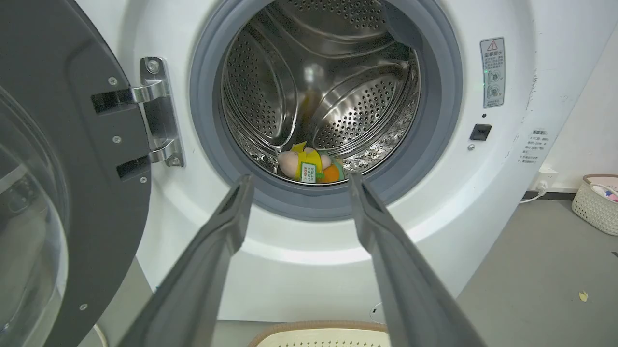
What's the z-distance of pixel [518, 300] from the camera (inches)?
23.7
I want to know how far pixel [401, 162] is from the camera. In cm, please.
36.1
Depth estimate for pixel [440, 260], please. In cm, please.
39.7
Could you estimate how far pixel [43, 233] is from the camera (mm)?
172
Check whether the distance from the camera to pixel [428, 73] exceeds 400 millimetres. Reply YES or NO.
NO
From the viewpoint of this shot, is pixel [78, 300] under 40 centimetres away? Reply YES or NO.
YES
